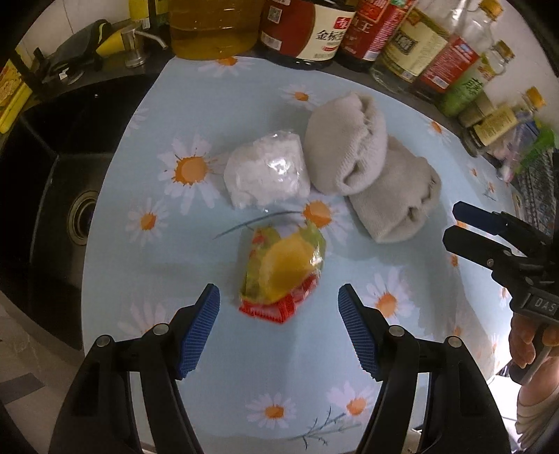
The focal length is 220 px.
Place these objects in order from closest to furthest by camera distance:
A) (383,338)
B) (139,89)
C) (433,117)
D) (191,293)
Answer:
1. (383,338)
2. (191,293)
3. (139,89)
4. (433,117)

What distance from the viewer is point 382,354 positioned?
0.066 metres

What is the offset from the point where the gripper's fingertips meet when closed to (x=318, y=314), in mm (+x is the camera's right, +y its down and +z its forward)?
(28, 26, 21)

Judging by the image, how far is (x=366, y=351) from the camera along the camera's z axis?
0.245 feet

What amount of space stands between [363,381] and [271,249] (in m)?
0.142

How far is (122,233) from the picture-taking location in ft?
0.440

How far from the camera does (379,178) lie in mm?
149

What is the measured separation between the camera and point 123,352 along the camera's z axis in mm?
60

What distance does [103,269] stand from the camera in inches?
4.91

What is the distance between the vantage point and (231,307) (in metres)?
0.141

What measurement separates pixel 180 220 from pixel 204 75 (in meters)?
0.165

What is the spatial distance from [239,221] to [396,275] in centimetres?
14.1

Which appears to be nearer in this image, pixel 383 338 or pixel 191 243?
pixel 383 338

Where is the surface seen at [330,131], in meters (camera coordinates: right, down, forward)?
(0.032, -0.065, 0.125)

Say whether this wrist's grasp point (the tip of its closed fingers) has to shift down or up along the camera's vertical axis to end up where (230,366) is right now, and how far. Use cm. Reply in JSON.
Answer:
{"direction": "down", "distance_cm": 6.2}

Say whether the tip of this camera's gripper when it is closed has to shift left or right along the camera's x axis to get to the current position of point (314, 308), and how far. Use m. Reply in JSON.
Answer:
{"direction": "right", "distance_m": 0.025}

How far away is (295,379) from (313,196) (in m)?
0.145

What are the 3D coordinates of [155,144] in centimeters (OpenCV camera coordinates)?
(-10.9, -7.7, 15.3)

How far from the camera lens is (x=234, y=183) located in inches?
5.18

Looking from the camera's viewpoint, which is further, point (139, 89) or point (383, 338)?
point (139, 89)

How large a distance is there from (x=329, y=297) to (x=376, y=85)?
280 millimetres

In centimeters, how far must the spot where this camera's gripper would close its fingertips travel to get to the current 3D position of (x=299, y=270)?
1.7

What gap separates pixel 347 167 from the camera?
115mm

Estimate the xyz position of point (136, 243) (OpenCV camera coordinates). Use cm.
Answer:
(-10.8, 0.8, 13.6)

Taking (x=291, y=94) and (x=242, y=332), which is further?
(x=291, y=94)

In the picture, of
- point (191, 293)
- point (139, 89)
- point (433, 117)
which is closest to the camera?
point (191, 293)

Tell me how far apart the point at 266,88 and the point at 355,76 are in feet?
0.445
